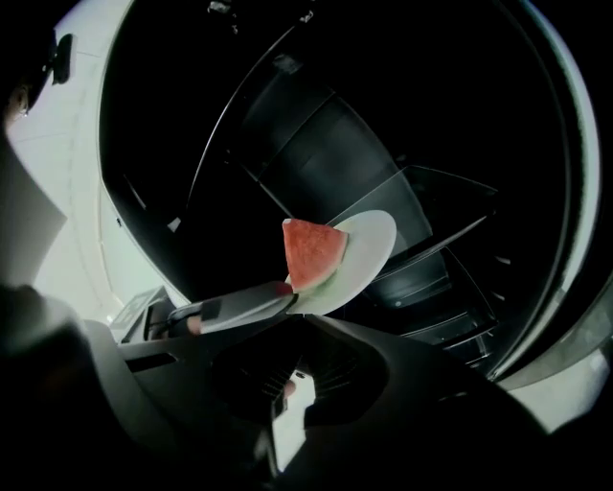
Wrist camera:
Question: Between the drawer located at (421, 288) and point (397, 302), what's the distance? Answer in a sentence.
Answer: Point (397, 302) lies at a distance from the drawer located at (421, 288) of about 111 millimeters.

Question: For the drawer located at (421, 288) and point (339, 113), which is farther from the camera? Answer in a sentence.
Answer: Of the drawer located at (421, 288) and point (339, 113), the one sitting further away is the drawer located at (421, 288).

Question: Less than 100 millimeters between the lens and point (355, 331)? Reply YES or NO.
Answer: YES.

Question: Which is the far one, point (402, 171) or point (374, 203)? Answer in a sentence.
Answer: As for point (402, 171) and point (374, 203), the farther away is point (374, 203).

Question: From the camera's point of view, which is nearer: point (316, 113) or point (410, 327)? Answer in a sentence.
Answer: Of point (316, 113) and point (410, 327), the one in front from the camera's view is point (316, 113).

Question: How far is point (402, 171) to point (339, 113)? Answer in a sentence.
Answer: Point (402, 171) and point (339, 113) sit about 170 millimeters from each other.

